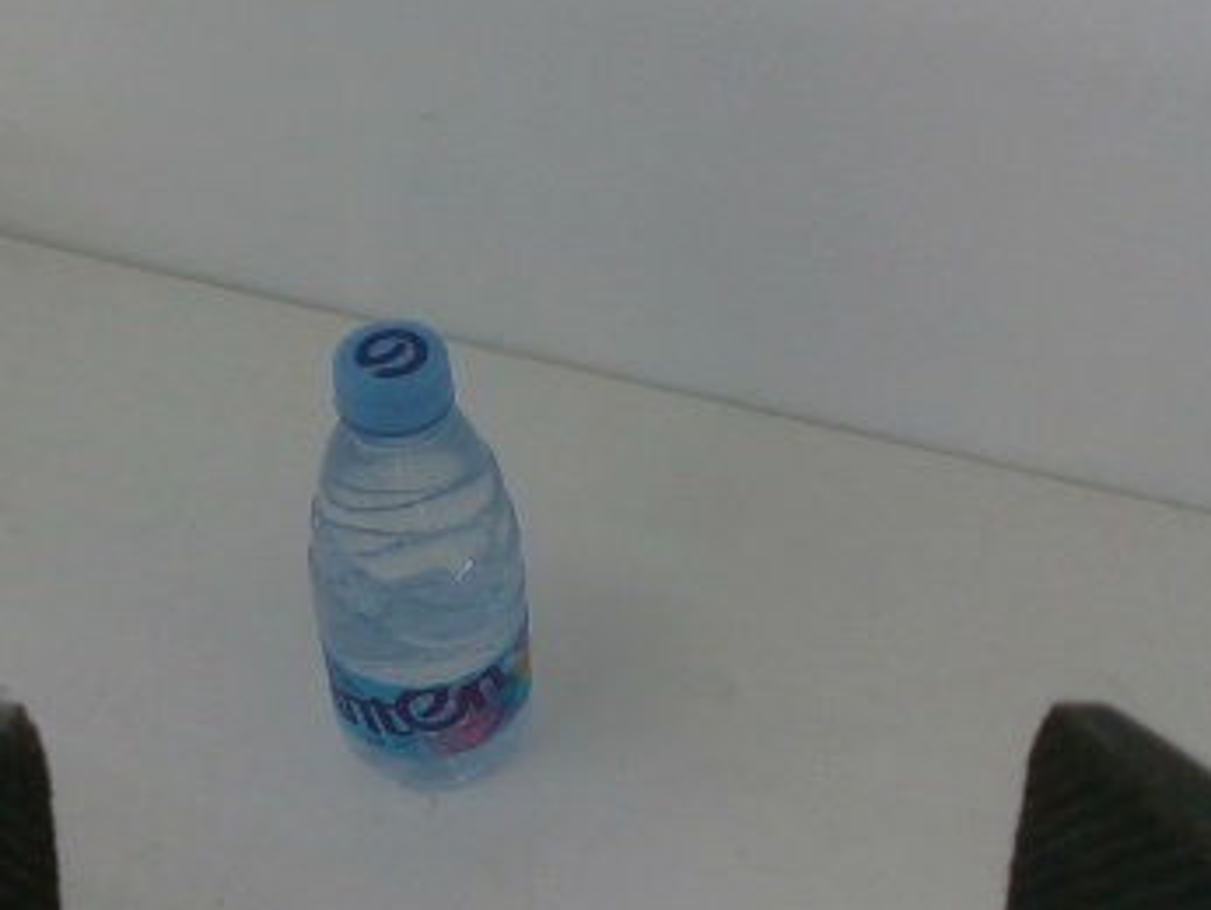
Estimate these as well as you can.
Input: Find the true width of the bottle. Report lengths in mm. Answer in a sentence.
Output: A gripper closing on the bottle needs an opening of about 61 millimeters.
Input: Set the gripper width for the round blue cap: how wide is it, in mm? Answer in a sentence.
Output: The real-world width of the round blue cap is close to 30 millimeters.
Input: Tell me the distance between the bottle at (x=414, y=523) and the round blue cap at (x=390, y=365). Report lengths in mm. Answer in a sentence.
Output: The real-world distance between the bottle at (x=414, y=523) and the round blue cap at (x=390, y=365) is approximately 49 millimeters.
